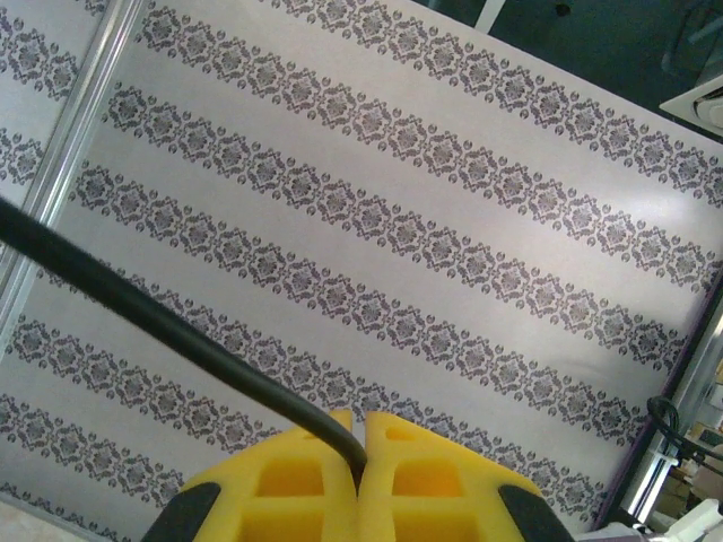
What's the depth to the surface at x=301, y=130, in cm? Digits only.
68.3
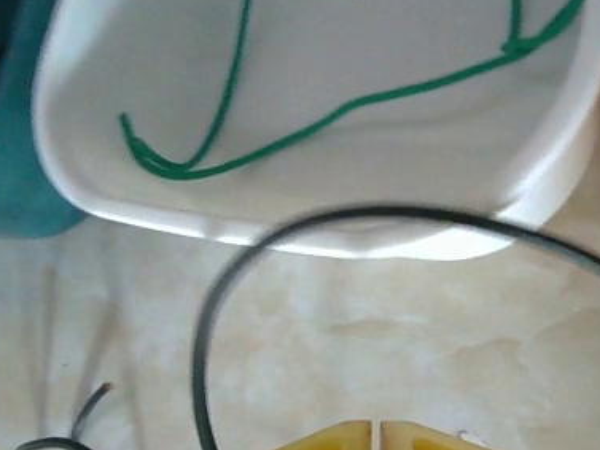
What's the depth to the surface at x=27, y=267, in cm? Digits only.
28.2
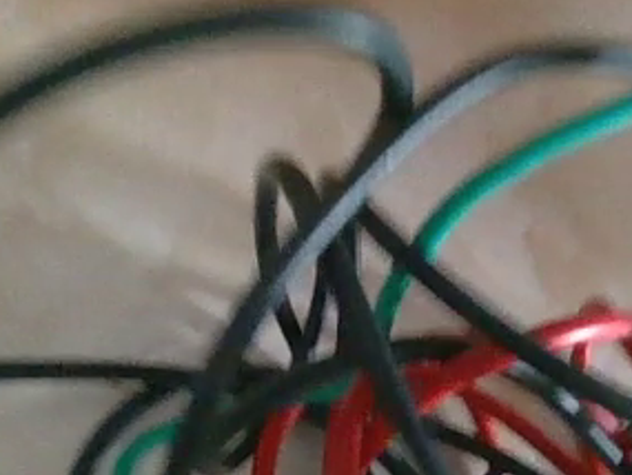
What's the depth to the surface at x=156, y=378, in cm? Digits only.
13.8
